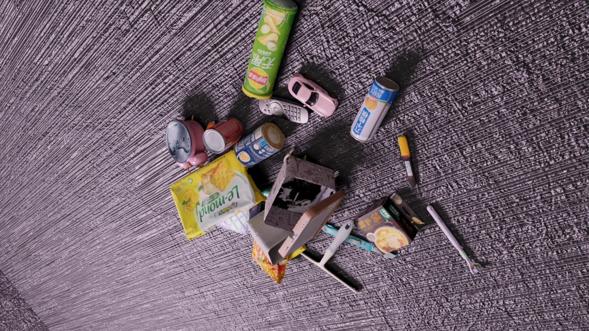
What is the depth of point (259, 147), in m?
1.002
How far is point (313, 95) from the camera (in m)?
0.920
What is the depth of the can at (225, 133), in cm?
106.3
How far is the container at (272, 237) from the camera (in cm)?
111.6
